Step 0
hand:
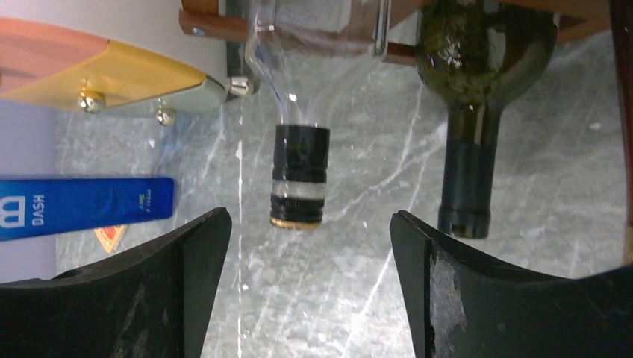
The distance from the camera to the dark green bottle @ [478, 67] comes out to seven inches.
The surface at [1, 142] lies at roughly twenty-three inches from the camera.
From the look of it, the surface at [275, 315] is fourteen inches from the camera.
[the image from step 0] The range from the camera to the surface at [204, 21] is eight inches.
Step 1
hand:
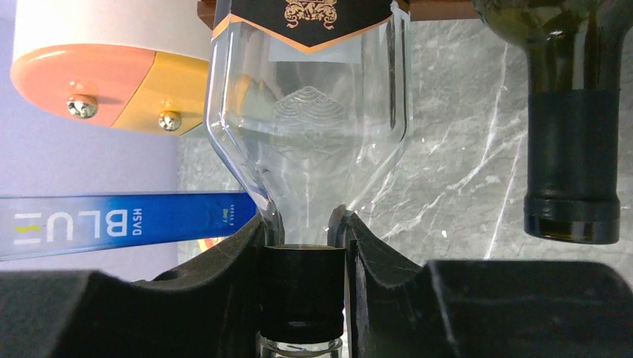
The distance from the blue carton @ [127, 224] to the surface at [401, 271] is fifteen inches.
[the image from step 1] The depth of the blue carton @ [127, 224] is fourteen inches.
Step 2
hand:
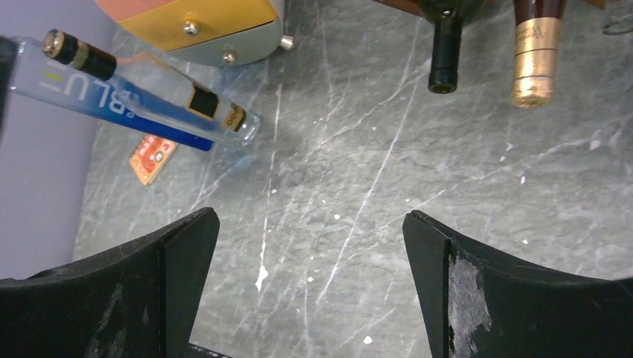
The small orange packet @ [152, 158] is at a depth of twenty-five inches.
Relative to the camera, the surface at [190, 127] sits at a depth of seventeen inches.
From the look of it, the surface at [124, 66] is fourteen inches from the camera.
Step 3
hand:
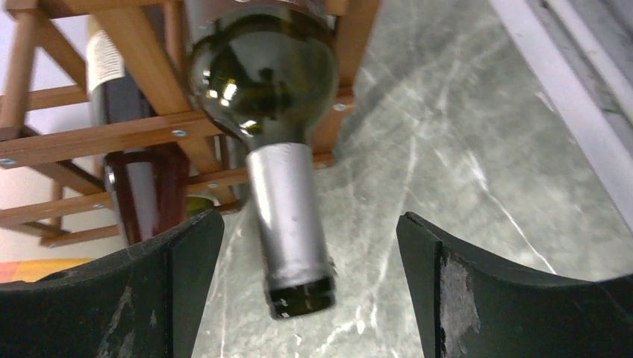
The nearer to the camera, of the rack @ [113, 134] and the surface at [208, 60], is the surface at [208, 60].
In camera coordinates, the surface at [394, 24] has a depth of twelve inches.
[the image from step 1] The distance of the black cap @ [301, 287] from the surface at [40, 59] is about ten inches.
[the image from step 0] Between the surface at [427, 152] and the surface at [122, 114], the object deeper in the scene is the surface at [122, 114].
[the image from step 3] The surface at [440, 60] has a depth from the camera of ten inches.
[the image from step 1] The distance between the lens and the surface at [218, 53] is four inches.
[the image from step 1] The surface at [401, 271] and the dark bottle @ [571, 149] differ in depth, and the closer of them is the surface at [401, 271].
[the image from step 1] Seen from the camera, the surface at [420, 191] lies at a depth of ten inches.
